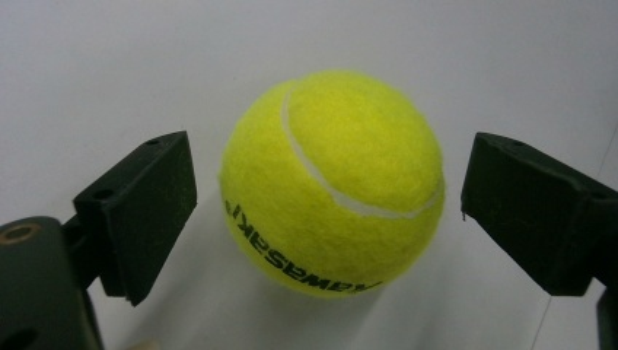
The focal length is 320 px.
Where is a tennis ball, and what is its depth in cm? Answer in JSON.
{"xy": [331, 181], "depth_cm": 6.8}
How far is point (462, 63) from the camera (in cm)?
17.9
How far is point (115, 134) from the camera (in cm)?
12.6
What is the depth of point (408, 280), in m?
0.126
